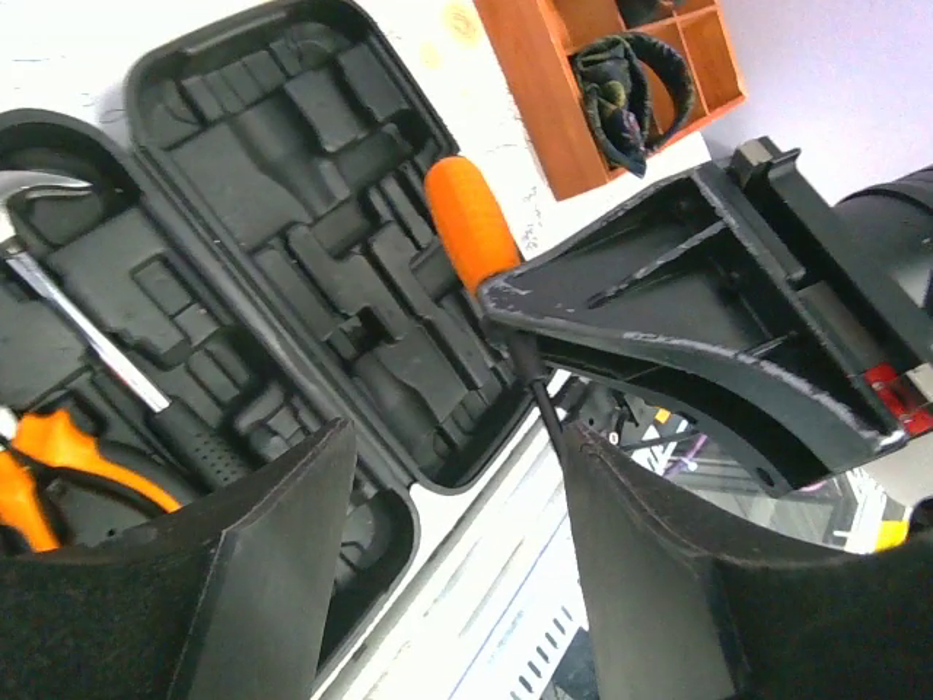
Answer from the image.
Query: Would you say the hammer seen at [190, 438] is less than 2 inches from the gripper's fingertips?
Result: no
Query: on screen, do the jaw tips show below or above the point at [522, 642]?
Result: above
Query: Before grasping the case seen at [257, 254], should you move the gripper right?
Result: no
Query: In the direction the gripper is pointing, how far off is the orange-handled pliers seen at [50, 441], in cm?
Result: 2.6
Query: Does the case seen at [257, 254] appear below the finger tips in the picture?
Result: no
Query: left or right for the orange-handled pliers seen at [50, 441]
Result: left
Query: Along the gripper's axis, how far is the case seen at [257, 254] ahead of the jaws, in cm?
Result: 12.1
